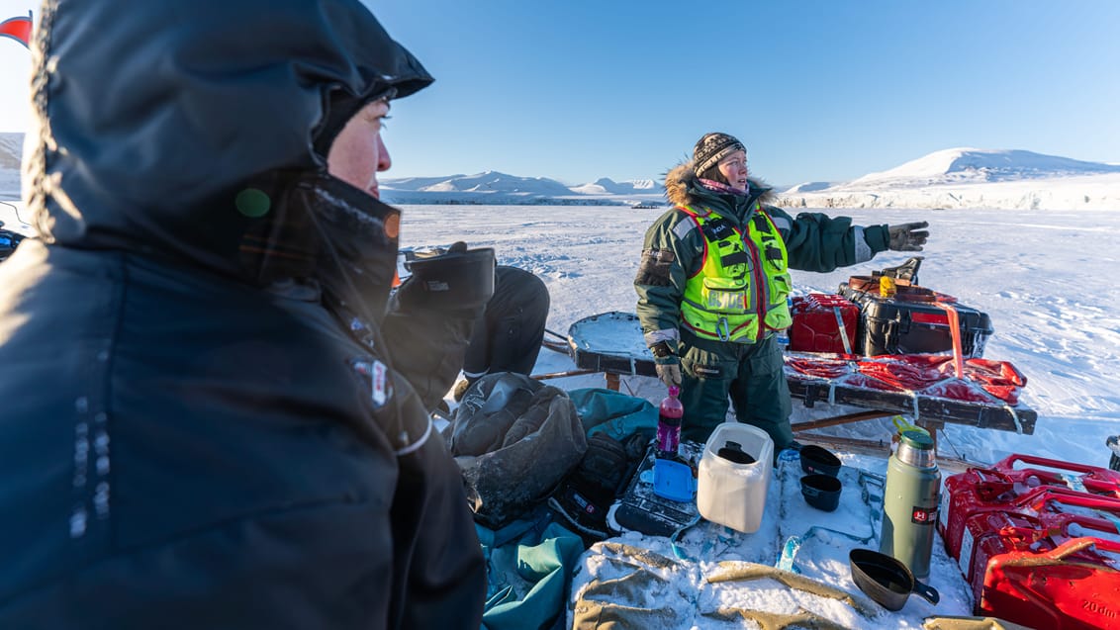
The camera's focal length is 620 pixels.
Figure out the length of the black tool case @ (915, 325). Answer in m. 0.66 m
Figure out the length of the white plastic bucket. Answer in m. 0.24 m
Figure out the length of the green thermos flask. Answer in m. 0.30 m
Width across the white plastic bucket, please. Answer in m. 0.16 m
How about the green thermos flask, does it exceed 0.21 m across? No
